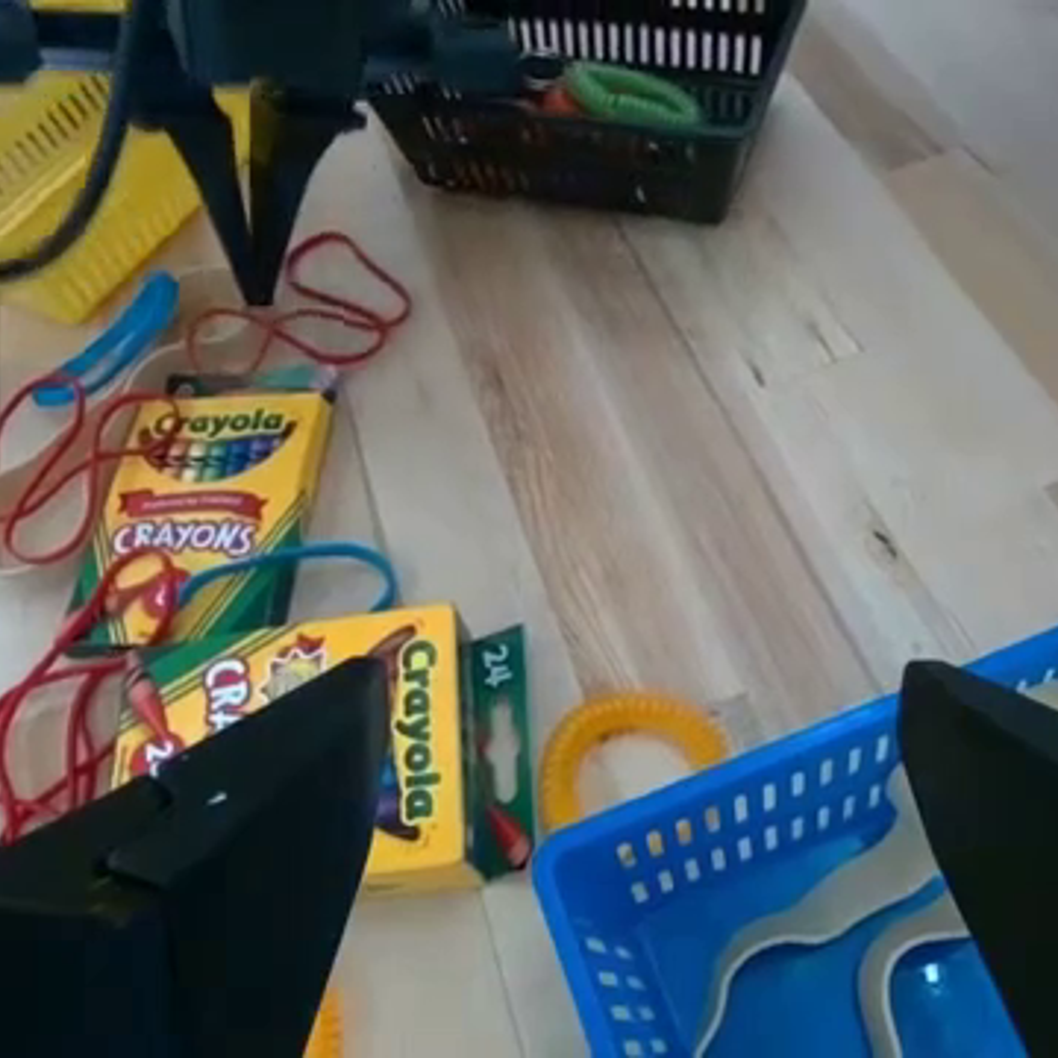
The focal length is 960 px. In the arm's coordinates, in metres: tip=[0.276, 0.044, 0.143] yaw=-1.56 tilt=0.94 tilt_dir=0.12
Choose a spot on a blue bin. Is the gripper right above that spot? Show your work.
Blue bin: at (703, 856)
Where the gripper would land: (690, 943)
Gap right in the image ≈ 0.004 m
Gap up in the image ≈ 0.016 m
Image right, in the arm's axes = (cos(yaw), sin(yaw)) = (cos(-1.56), sin(-1.56)) = (0.011, -1.000)
Image up, in the arm's axes = (-sin(yaw), cos(yaw)) = (1.000, 0.011)
Move = gap right × image right + gap up × image up = 0.004 × (0.011, -1.000) + 0.016 × (1.000, 0.011) = (0.016, -0.004) m
New position = tip + move = (0.276, 0.044) + (0.016, -0.004) = (0.292, 0.040) m
Length of the move = √(0.016² + (-0.004)²) = 0.016 m
Lined up (within 0.02 m)? 0.016 < 0.02, so yes
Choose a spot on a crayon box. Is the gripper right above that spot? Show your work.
Crayon box: at (207, 501)
Where the gripper would land: (690, 943)
Gap right in the image ≈ -0.152 m
Gap up in the image ≈ 0.142 m
Image right, in the arm's axes = (cos(yaw), sin(yaw)) = (cos(-1.56), sin(-1.56)) = (0.011, -1.000)
Image up, in the arm's axes = (-sin(yaw), cos(yaw)) = (1.000, 0.011)
Move = gap right × image right + gap up × image up = -0.152 × (0.011, -1.000) + 0.142 × (1.000, 0.011) = (0.140, 0.154) m
New position = tip + move = (0.276, 0.044) + (0.140, 0.154) = (0.416, 0.198) m
Length of the move = √(0.140² + 0.154²) = 0.208 m
Lined up (within 0.02 m)? 0.208 ≥ 0.02, so no
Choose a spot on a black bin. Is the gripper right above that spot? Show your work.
Black bin: at (492, 148)
Where the gripper would land: (690, 943)
Gap right in the image ≈ -0.055 m
Gap up in the image ≈ 0.290 m
Image right, in the arm's axes = (cos(yaw), sin(yaw)) = (cos(-1.56), sin(-1.56)) = (0.011, -1.000)
Image up, in the arm's axes = (-sin(yaw), cos(yaw)) = (1.000, 0.011)
Move = gap right × image right + gap up × image up = -0.055 × (0.011, -1.000) + 0.290 × (1.000, 0.011) = (0.289, 0.058) m
New position = tip + move = (0.276, 0.044) + (0.289, 0.058) = (0.565, 0.102) m
Length of the move = √(0.289² + 0.058²) = 0.295 m
Lined up (within 0.02 m)? 0.295 ≥ 0.02, so no
